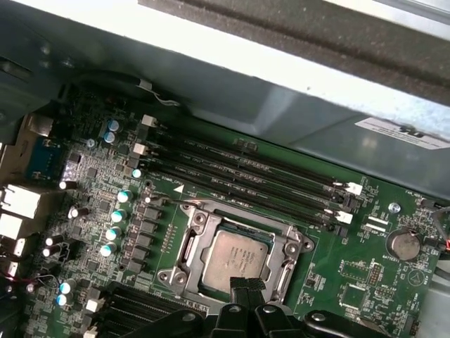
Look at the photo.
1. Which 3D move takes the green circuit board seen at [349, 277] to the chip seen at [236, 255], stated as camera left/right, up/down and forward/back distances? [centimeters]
8.4 cm left / 1.9 cm up / 0.7 cm back.
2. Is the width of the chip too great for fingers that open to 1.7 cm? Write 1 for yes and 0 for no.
1
